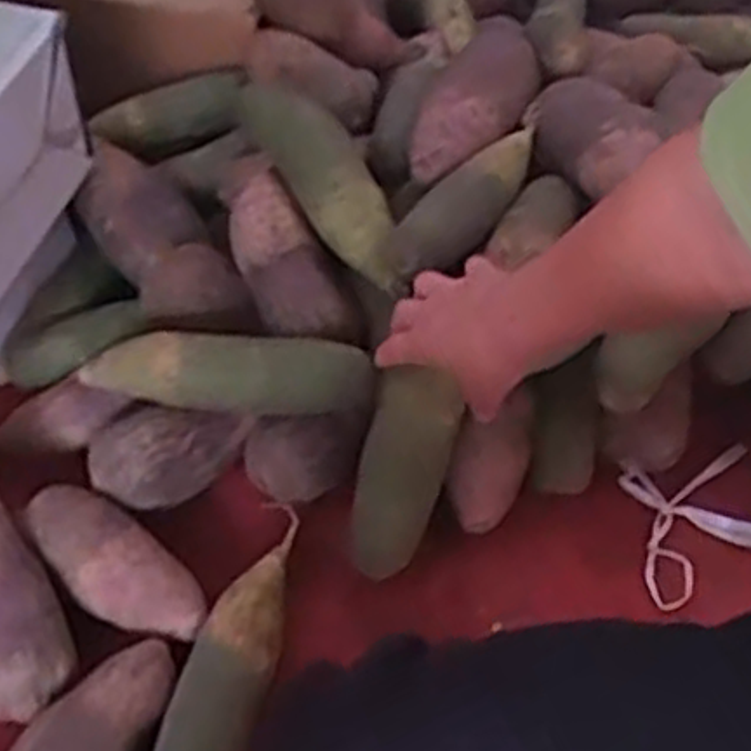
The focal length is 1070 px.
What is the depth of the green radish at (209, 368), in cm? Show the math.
Edge pixels: (82, 368), (375, 385)
True span ≈ 20.9 cm
Span in the image = √((375 − 82)² + (385 − 368)²) = 293 px
Depth = focal length × true span ÷ span in the image = 1070 × 20.9 ÷ 293 = 76.3 cm
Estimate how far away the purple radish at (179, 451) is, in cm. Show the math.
Edge pixels: (88, 445), (232, 461)
True span ≈ 10.6 cm
Span in the image = √((232 − 88)² + (461 − 445)²) = 145 px
Depth = focal length × true span ÷ span in the image = 1070 × 10.6 ÷ 145 = 78.2 cm
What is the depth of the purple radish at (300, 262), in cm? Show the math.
Edge pixels: (261, 171), (356, 344)
True span ≈ 14.8 cm
Span in the image = √((356 − 261)² + (344 − 171)²) = 197 px
Depth = focal length × true span ÷ span in the image = 1070 × 14.8 ÷ 197 = 80.4 cm
